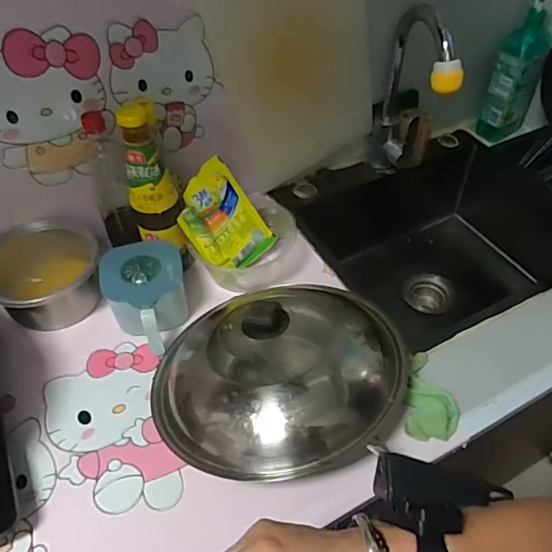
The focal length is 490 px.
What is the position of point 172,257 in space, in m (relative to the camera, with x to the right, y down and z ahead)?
(-0.148, -0.026, 0.710)

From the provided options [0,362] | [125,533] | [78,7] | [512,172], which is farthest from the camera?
[512,172]

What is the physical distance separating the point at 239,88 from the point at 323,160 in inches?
8.98

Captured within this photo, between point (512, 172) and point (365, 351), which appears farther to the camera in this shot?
point (512, 172)

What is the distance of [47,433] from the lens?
615 millimetres

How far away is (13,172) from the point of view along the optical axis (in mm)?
701

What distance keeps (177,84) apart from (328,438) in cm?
53.4

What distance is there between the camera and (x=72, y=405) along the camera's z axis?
641 millimetres

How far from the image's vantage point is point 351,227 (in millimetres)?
1145

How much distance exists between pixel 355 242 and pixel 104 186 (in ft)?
1.957

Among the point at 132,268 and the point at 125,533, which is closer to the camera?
the point at 125,533

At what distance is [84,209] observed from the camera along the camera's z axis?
0.766 meters

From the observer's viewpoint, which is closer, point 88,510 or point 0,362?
point 88,510

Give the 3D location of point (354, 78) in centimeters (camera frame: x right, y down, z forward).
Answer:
(12.9, -32.4, 81.3)

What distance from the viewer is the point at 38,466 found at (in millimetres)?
584

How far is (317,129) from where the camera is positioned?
85.6cm

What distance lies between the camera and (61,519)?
546 millimetres

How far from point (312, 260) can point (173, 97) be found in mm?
322

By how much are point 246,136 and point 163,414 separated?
47.0cm

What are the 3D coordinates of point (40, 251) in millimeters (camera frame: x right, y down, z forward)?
(-347, -35, 741)

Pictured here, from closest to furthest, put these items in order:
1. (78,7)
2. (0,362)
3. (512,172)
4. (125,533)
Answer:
(125,533) → (78,7) → (0,362) → (512,172)

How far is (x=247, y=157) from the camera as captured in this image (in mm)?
854

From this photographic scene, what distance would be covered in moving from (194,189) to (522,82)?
2.176 feet
